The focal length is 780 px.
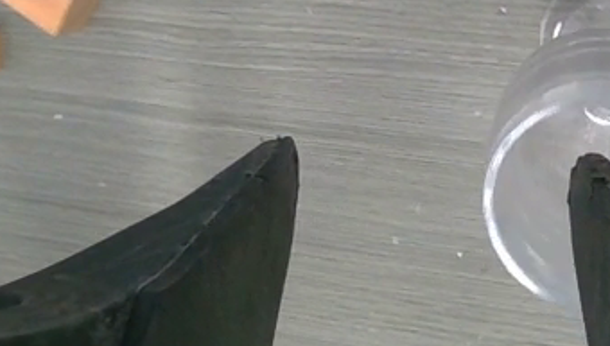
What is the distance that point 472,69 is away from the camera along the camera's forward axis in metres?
0.363

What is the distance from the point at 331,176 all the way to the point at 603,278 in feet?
1.006

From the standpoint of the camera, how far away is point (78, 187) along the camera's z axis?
482mm

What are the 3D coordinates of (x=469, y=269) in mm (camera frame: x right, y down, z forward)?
(86, 50, 406)

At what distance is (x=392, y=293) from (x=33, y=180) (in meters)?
0.223

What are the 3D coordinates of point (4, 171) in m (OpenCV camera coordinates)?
(-0.174, -0.004, 0.498)

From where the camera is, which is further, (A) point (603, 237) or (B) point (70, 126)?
(B) point (70, 126)

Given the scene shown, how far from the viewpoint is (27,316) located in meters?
0.075

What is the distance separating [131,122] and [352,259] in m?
0.143

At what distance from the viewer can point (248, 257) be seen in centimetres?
11.7

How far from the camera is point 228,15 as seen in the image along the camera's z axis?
40.2 cm

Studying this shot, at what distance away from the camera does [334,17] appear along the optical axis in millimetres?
380

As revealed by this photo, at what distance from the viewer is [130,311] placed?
0.257 ft

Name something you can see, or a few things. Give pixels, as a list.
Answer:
- glass [607, 126]

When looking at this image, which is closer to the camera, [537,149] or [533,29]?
[537,149]

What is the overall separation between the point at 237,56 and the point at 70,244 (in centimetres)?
17.1

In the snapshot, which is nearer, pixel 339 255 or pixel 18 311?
pixel 18 311

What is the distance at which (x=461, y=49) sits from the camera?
1.185 ft
